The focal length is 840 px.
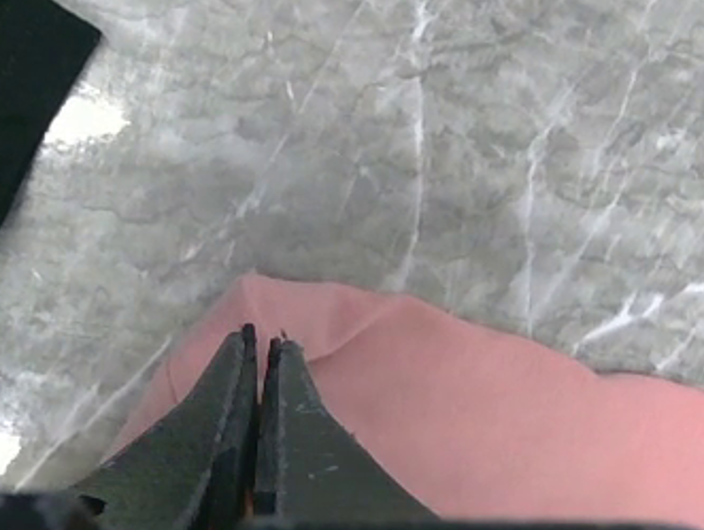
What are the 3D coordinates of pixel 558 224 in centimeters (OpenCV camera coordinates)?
(5.7, -1.1, 23.7)

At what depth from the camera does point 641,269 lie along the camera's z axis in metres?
0.245

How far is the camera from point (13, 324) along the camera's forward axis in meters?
0.205

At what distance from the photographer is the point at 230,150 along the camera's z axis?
212 mm

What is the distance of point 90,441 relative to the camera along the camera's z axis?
0.697 feet

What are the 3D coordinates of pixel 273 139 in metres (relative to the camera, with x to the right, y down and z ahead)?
(-0.021, -0.033, 0.215)

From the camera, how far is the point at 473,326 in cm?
23.4

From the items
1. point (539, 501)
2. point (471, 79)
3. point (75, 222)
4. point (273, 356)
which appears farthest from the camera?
point (539, 501)

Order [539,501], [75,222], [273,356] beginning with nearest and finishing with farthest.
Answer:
[273,356] → [75,222] → [539,501]

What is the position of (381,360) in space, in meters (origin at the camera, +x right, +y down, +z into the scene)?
(0.008, 0.026, 0.227)

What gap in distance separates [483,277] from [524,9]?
0.241 feet

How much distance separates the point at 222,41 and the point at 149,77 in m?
0.020

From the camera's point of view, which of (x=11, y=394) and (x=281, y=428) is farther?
(x=11, y=394)

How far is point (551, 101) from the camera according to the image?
0.761 ft

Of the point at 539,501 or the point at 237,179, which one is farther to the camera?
the point at 539,501

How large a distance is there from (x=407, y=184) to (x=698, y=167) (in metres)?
0.088

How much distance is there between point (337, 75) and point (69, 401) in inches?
4.29

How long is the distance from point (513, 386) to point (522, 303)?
2.4 cm

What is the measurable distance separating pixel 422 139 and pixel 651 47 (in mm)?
72

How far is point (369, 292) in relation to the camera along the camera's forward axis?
0.741 feet

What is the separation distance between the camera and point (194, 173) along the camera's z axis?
0.692 feet

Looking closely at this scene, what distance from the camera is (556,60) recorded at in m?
0.231

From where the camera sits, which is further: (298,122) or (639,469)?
(639,469)
